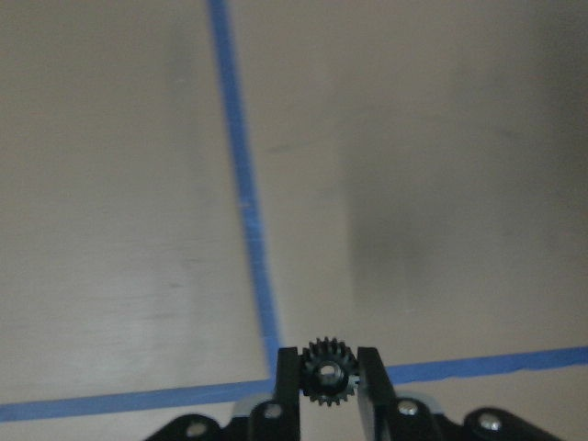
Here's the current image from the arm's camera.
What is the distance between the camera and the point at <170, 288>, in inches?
8.6 inches
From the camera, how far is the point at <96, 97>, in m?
0.212 metres
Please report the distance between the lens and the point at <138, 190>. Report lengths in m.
0.214 metres
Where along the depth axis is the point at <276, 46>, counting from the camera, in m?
0.208 metres
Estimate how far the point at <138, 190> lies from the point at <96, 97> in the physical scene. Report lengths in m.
0.050 metres
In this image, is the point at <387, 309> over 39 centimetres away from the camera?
No
